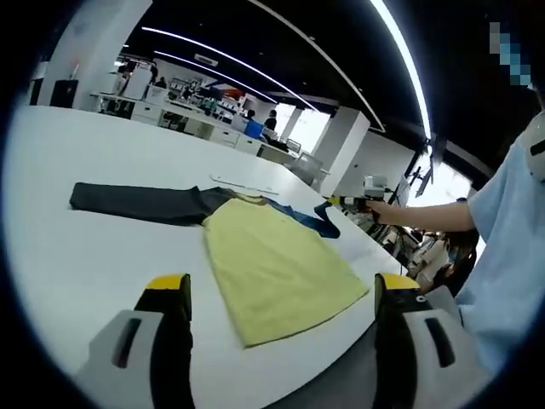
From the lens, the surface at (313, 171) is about 311.8 cm away.
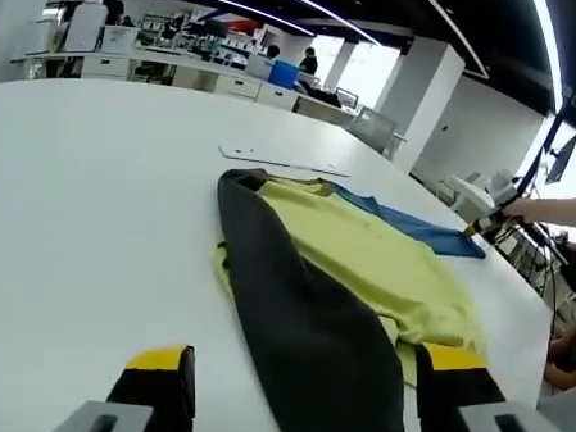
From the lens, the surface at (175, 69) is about 384.4 cm away.
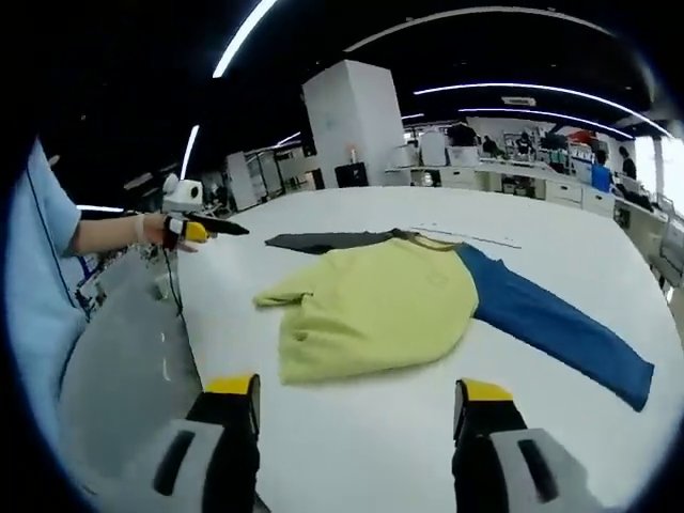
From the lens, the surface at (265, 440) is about 16.3 cm away.
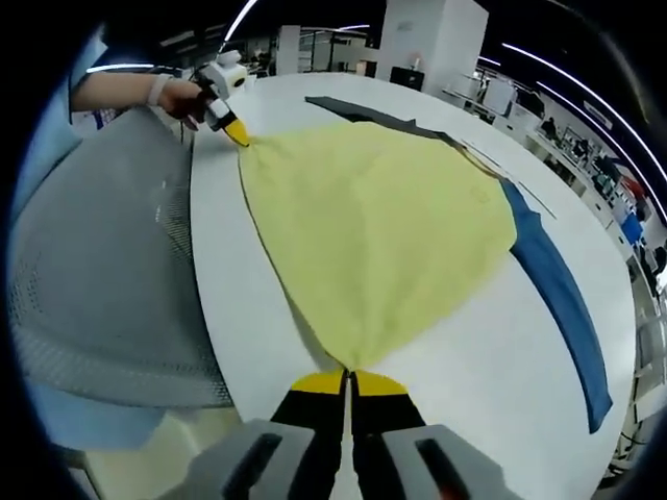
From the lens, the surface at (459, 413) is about 11.2 cm away.
